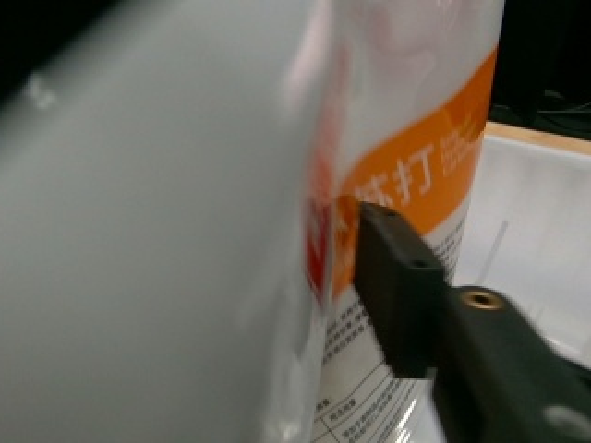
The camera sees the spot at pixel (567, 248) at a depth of 163mm.
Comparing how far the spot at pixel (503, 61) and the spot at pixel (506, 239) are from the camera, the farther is the spot at pixel (503, 61).
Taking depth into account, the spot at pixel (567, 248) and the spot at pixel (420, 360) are 122mm apart.
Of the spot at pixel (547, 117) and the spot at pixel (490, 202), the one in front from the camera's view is the spot at pixel (490, 202).
